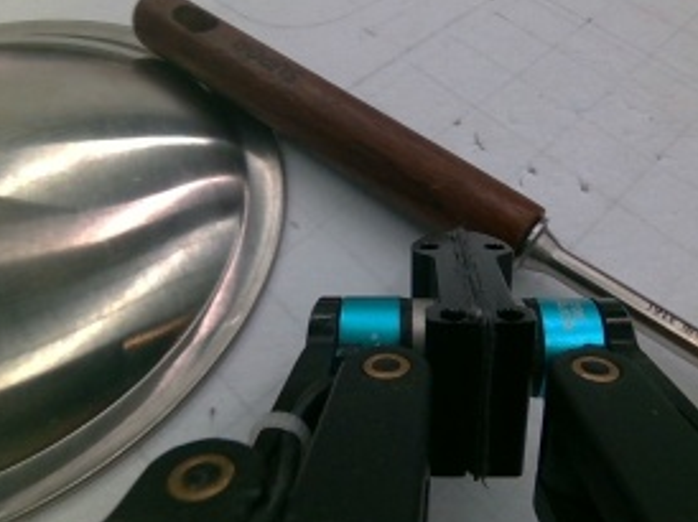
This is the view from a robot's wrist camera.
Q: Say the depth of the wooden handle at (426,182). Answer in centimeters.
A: 12.5cm
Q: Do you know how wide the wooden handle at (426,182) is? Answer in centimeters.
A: 1.6cm
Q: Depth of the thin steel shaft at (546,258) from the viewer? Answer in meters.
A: 0.121m
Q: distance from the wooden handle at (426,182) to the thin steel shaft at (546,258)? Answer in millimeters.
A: 31mm
